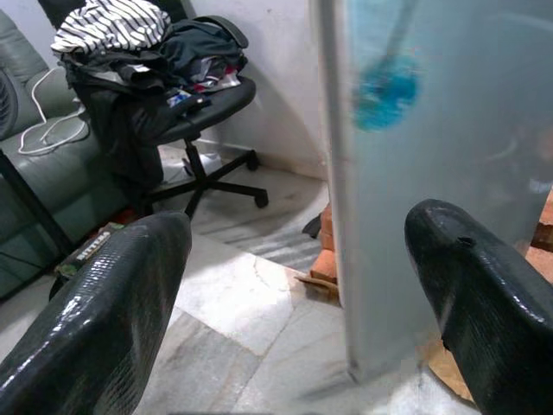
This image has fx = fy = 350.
Question: How far does the spot at column 107, row 146 lie from the point of view of this shot? (in millimetres) No need to be exact.
Answer: 1039 mm

Question: How far is the spot at column 505, row 354 located from the spot at column 140, row 131? (in millimetres) No need to be exact.
Answer: 1071 mm

Question: Is the spot at column 404, row 66 more than 700 mm from where the picture was taken?
Answer: nope

